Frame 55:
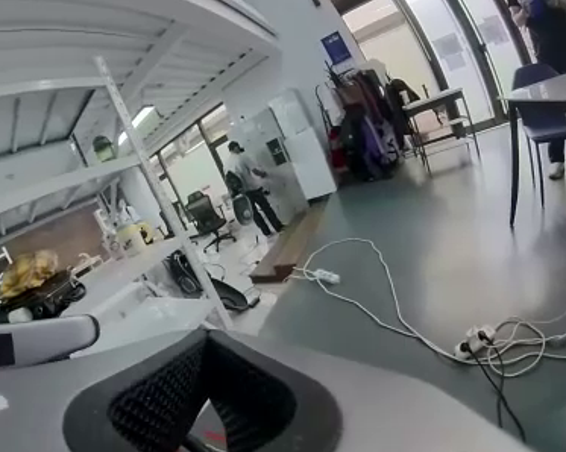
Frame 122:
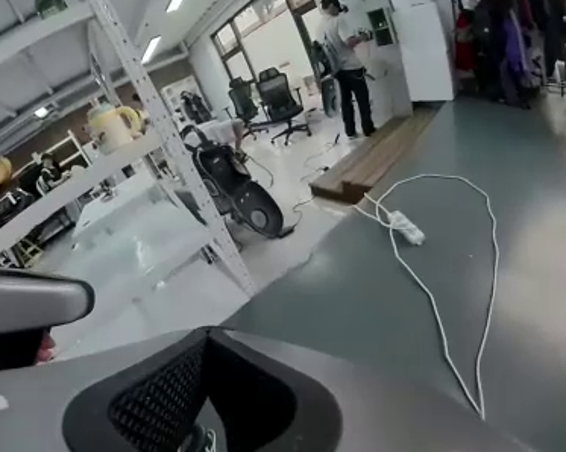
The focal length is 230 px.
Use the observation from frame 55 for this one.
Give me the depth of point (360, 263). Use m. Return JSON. {"value_m": 1.6}
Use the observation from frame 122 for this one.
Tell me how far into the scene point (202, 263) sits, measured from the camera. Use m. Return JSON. {"value_m": 1.4}
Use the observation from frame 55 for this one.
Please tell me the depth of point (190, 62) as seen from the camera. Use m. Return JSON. {"value_m": 2.7}
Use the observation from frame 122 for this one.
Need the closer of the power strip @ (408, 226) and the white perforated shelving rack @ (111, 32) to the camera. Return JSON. {"value": "white perforated shelving rack"}
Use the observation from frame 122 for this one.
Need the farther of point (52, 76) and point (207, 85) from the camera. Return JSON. {"value": "point (207, 85)"}
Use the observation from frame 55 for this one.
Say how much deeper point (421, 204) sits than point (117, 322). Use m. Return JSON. {"value_m": 1.0}
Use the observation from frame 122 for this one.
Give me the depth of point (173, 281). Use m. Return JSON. {"value_m": 1.3}
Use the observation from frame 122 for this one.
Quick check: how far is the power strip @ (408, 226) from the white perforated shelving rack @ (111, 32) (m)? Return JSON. {"value_m": 1.2}
